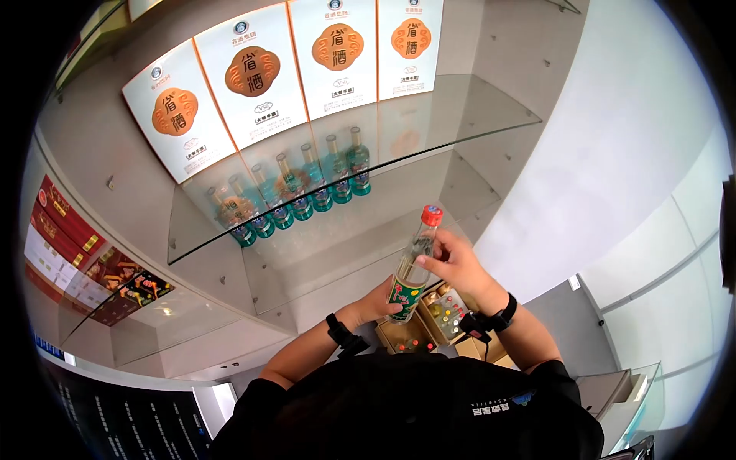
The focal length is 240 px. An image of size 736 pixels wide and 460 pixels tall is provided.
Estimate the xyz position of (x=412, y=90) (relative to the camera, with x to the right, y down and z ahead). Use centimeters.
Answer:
(8.4, -37.2, 52.6)

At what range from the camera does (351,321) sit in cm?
44.8

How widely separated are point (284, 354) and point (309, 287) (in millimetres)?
807

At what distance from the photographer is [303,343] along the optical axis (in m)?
0.398

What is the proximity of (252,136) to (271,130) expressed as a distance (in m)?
0.043

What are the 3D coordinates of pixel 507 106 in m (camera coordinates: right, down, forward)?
(0.435, -0.440, 0.635)

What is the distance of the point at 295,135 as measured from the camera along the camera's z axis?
22.01 inches

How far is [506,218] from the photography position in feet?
2.957

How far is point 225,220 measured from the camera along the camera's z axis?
59.6 centimetres

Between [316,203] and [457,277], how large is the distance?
600mm

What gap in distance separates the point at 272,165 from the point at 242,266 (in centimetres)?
37.2

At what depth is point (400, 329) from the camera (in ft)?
5.272

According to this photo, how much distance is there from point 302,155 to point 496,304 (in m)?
0.632

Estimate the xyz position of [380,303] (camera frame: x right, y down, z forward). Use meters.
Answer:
(0.001, 0.131, 0.432)

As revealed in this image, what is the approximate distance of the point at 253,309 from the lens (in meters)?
0.637

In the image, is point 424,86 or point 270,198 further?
point 270,198

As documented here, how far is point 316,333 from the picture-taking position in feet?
1.395

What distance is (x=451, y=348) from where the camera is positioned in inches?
56.18

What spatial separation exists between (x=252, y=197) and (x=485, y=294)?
650 millimetres

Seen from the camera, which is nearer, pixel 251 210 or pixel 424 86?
pixel 424 86
